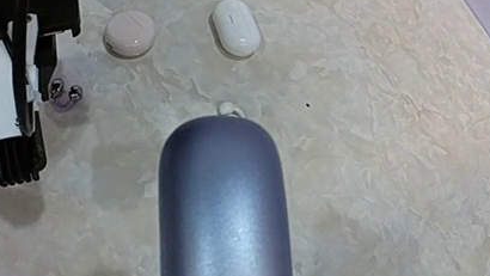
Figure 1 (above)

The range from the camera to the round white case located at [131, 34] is 36.7 cm.
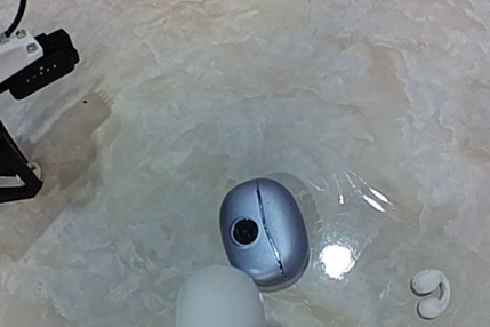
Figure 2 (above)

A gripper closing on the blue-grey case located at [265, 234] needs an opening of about 4.7 cm.
